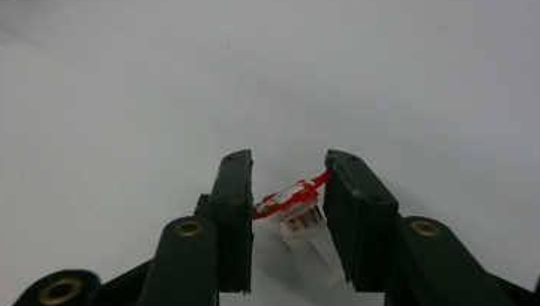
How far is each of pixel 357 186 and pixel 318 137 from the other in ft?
0.21

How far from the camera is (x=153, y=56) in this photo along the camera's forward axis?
159 millimetres

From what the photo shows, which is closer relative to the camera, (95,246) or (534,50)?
(95,246)

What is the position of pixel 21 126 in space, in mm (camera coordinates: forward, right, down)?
(147, -115, -12)

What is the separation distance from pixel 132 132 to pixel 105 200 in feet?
0.10

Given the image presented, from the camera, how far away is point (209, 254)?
6.1cm

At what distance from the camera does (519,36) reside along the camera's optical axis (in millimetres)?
156

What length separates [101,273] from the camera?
0.12 m

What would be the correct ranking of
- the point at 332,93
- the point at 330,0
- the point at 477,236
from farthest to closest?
the point at 330,0
the point at 332,93
the point at 477,236

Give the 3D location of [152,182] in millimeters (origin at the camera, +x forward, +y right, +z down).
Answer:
(135, -49, 12)

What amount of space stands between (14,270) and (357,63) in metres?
0.17

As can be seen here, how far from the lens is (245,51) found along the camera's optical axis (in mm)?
158

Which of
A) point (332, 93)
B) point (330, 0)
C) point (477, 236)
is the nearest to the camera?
point (477, 236)

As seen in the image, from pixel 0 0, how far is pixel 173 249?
20.2cm

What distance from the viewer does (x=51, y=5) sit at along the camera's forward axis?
17.5cm

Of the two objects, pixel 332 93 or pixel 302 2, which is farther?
pixel 302 2

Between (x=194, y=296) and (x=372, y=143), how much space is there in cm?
10.7

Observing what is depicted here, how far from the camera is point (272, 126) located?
143 mm

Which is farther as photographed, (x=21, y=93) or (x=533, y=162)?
(x=21, y=93)

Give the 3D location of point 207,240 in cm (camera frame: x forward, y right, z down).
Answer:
(6.5, -1.3, 1.8)

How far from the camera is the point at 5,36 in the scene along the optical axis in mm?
167

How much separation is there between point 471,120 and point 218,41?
121 millimetres

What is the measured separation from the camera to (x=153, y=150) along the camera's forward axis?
0.459 ft
